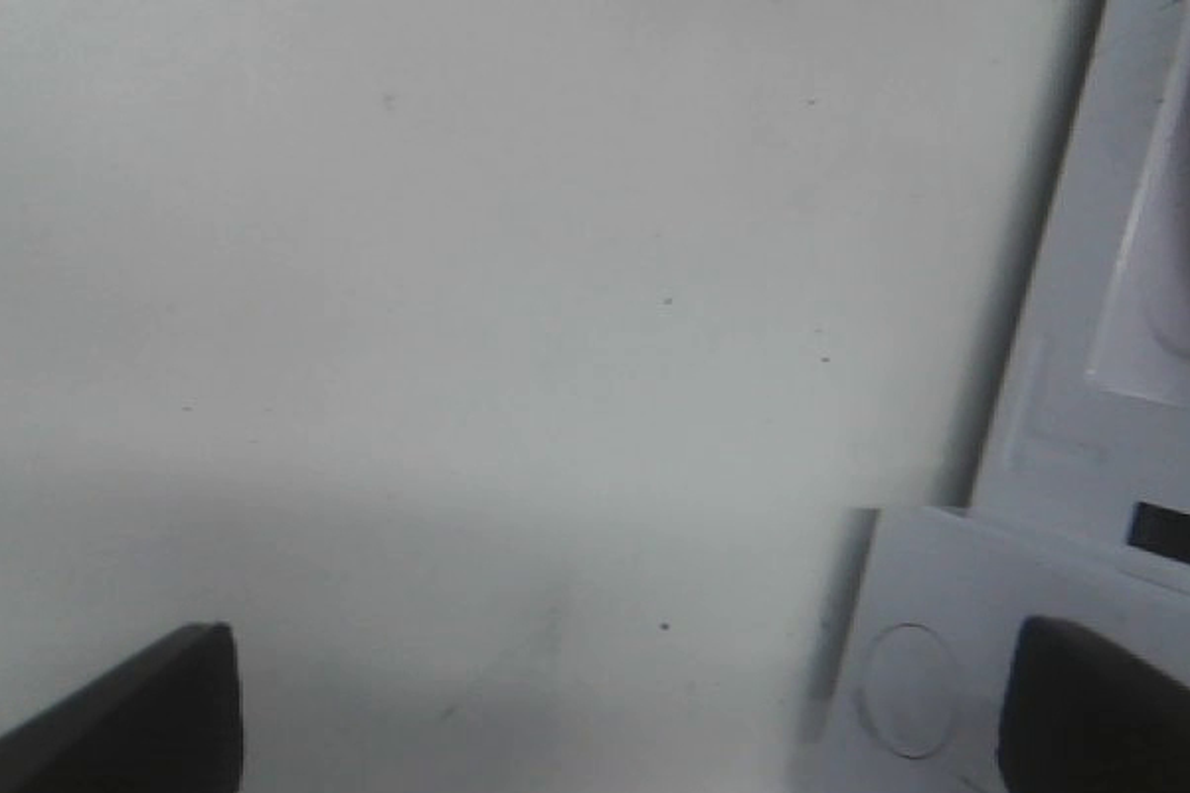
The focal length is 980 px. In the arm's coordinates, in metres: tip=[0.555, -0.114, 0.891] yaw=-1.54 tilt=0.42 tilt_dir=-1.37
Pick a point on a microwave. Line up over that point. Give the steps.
Microwave: at (1040, 742)
Where the gripper would land: (385, 410)
Error right in the picture ≈ 0.039 m
Error up in the picture ≈ 0.000 m
Picture right, in the arm's axes = (cos(yaw), sin(yaw)) = (cos(-1.54), sin(-1.54)) = (0.031, -1.000)
Picture up, in the arm's axes = (-sin(yaw), cos(yaw)) = (1.000, 0.031)
Move = error right · picture right + error up · picture up = 0.039 · (0.031, -1.000) + 0.000 · (1.000, 0.031) = (0.001, -0.039) m
New position = tip + move = (0.555, -0.114) + (0.001, -0.039) = (0.556, -0.153) m
Distance to move = √(0.001² + (-0.039)²) = 0.039 m
Lined up already (within 0.02 m)? 0.039 ≥ 0.02, so no
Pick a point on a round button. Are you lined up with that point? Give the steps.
Round button: at (908, 693)
Where the gripper would land: (385, 410)
Error right in the picture ≈ 0.130 m
Error up in the picture ≈ -0.082 m
Picture right, in the arm's axes = (cos(yaw), sin(yaw)) = (cos(-1.54), sin(-1.54)) = (0.031, -1.000)
Picture up, in the arm's axes = (-sin(yaw), cos(yaw)) = (1.000, 0.031)
Move = error right · picture right + error up · picture up = 0.130 · (0.031, -1.000) + (-0.082) · (1.000, 0.031) = (-0.078, -0.133) m
New position = tip + move = (0.555, -0.114) + (-0.078, -0.133) = (0.477, -0.247) m
Distance to move = √((-0.078)² + (-0.133)²) = 0.154 m
Lined up (within 0.02 m)? 0.154 ≥ 0.02, so no
